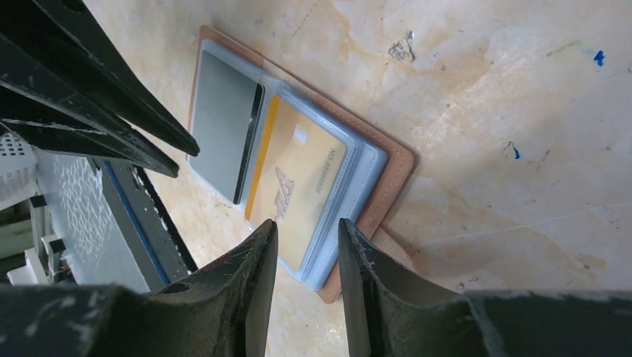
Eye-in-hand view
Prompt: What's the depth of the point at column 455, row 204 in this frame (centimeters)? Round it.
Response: 13

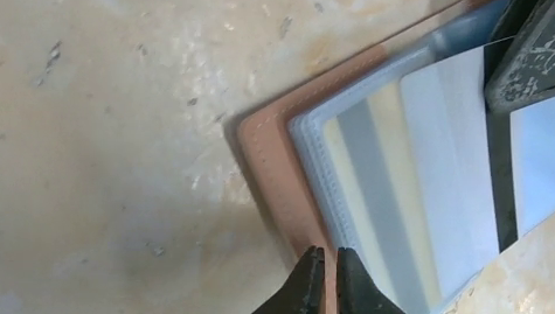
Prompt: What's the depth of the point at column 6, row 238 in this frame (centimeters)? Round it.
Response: 12

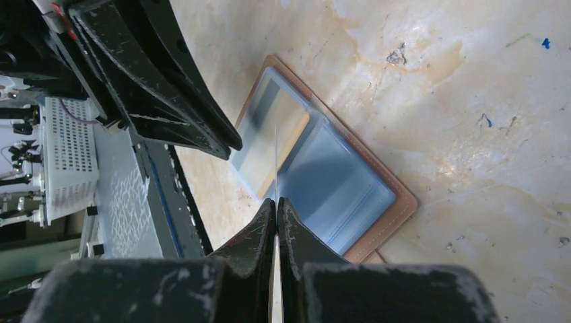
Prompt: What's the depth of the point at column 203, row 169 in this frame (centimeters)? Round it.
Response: 33

